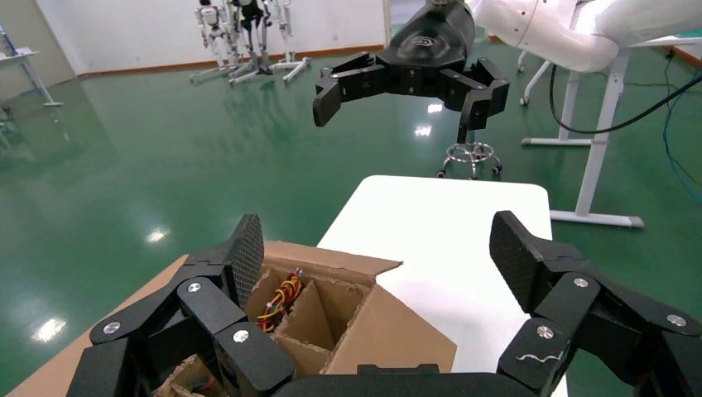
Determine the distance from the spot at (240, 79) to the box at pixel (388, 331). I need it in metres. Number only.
5.64
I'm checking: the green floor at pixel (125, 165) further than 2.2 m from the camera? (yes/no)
Yes.
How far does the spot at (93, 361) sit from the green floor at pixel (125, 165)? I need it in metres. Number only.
3.99
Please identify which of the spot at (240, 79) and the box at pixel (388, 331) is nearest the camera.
box at pixel (388, 331)
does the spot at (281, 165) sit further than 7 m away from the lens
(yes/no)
No.
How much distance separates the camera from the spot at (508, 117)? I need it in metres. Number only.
3.27
